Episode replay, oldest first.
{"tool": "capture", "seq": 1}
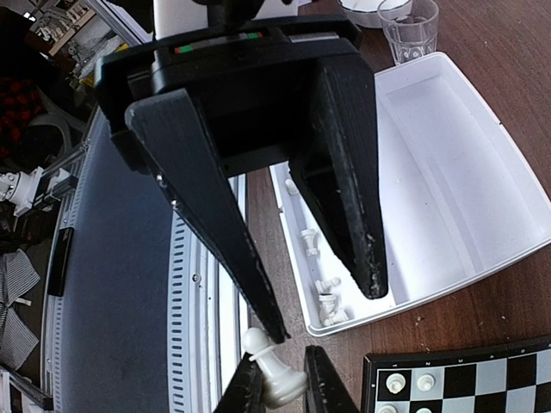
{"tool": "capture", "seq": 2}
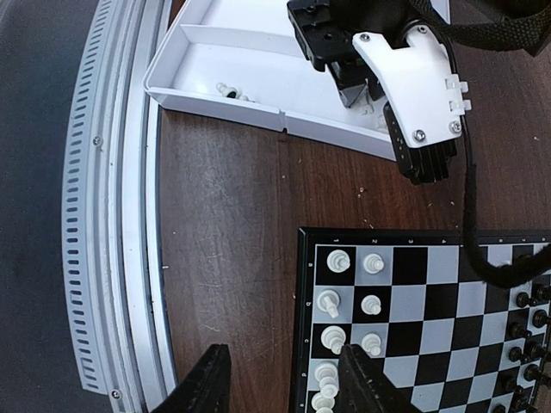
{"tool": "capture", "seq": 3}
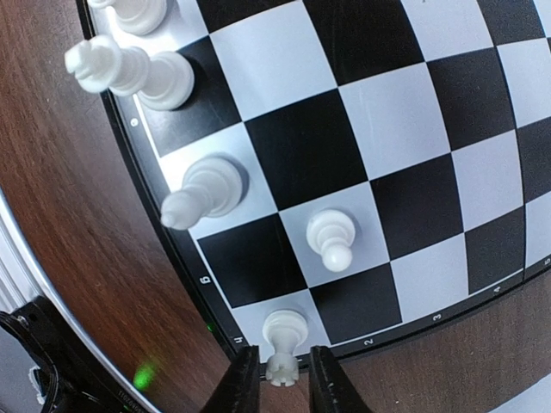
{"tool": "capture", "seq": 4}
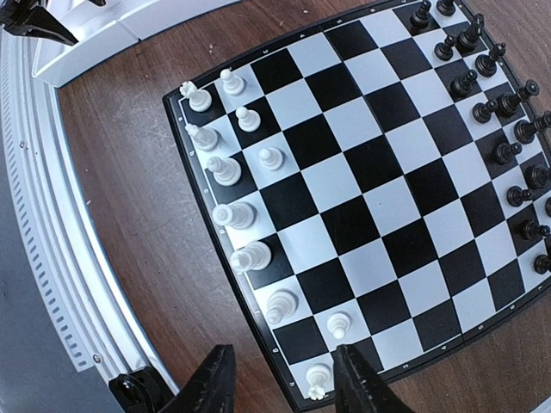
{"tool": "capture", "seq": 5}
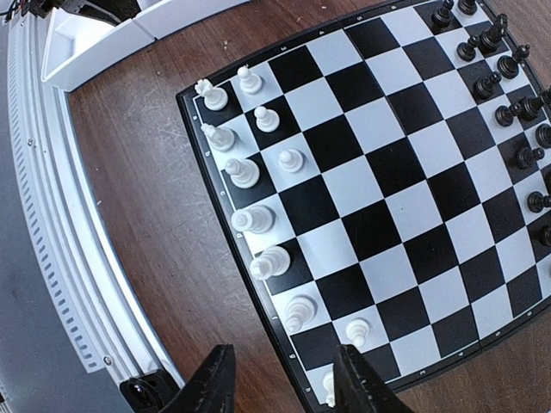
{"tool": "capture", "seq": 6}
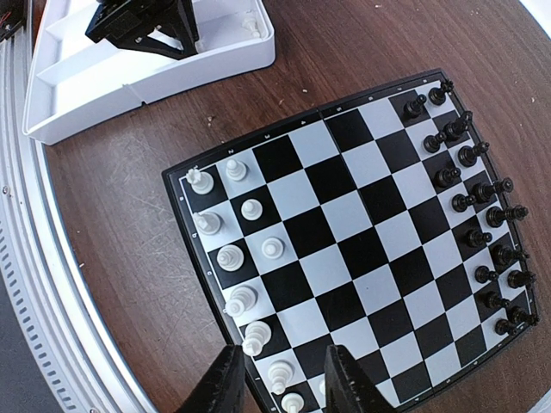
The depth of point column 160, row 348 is 0.22m.
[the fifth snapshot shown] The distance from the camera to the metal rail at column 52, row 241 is 0.26m.
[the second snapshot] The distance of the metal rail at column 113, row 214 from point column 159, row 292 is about 0.09m.
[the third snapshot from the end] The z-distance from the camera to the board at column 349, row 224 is 0.19m.
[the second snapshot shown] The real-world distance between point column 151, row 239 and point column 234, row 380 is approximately 0.15m.
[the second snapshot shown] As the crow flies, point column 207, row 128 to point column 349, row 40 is 0.16m.
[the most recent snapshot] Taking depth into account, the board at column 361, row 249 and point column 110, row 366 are 0.26m apart.
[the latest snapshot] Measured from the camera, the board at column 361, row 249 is 0.22m away.
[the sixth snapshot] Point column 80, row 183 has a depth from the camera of 0.25m.
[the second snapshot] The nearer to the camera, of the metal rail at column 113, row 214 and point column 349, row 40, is point column 349, row 40.
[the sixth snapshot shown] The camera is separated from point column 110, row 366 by 0.22m.
